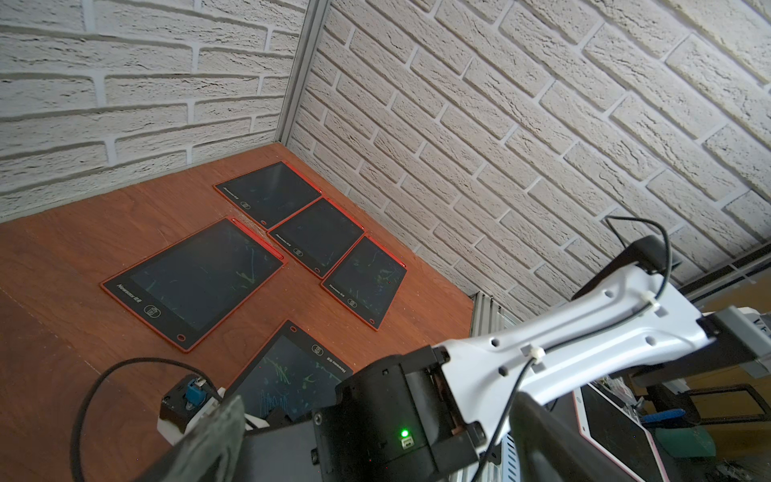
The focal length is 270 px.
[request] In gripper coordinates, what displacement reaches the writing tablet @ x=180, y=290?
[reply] Left by 0.294 meters, down by 0.144 meters and forward by 0.269 meters
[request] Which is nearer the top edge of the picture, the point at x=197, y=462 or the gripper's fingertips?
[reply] The gripper's fingertips
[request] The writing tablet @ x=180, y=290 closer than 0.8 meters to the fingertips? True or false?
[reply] True
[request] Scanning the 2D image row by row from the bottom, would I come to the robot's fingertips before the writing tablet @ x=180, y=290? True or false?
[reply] True
